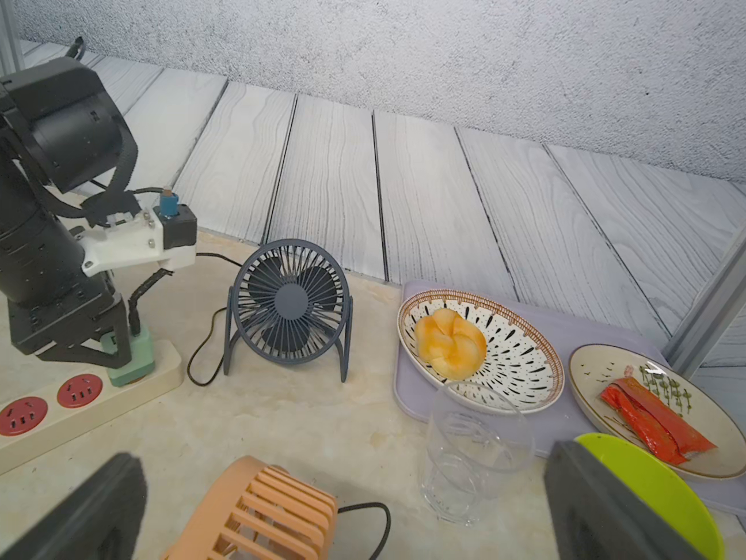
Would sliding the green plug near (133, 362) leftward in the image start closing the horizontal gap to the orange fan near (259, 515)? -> no
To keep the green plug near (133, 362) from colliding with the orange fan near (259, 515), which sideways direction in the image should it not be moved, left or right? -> right
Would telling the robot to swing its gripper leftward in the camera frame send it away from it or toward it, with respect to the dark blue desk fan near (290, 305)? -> toward it
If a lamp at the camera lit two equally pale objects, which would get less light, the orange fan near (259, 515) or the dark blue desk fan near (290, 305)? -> the dark blue desk fan
